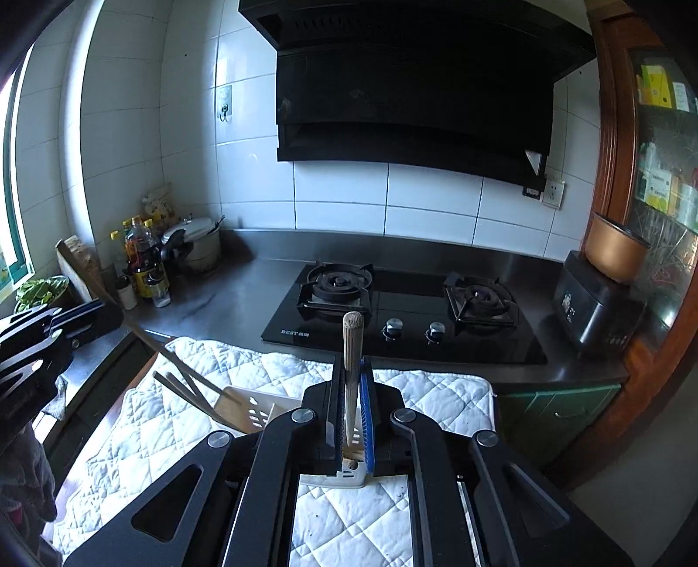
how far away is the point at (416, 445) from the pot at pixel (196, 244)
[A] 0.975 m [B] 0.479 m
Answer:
[A]
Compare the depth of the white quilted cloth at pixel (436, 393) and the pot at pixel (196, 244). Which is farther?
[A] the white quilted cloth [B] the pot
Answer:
[B]
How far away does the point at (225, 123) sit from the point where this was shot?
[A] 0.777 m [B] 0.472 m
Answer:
[A]
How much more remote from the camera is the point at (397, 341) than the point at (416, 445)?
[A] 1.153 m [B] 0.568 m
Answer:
[B]
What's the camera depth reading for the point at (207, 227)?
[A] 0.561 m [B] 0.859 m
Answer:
[B]
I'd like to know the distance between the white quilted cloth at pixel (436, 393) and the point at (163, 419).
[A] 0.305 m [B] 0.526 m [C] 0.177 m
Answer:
[B]
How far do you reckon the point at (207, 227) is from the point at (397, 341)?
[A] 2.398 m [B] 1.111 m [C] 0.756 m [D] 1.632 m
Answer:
[C]
